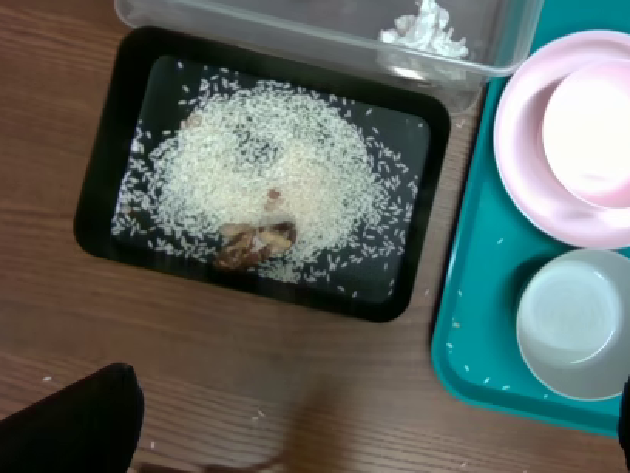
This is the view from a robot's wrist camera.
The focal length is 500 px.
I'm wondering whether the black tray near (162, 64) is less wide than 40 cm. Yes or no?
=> yes
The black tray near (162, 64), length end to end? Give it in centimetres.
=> Around 27.4 cm long.
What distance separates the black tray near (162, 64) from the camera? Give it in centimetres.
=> The camera is 42.7 cm from the black tray near (162, 64).
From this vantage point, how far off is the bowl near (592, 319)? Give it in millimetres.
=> I'd estimate 436 mm.
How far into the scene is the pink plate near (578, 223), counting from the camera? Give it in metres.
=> Approximately 0.432 m.
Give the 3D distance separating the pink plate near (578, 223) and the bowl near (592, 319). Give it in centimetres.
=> approx 8.5 cm
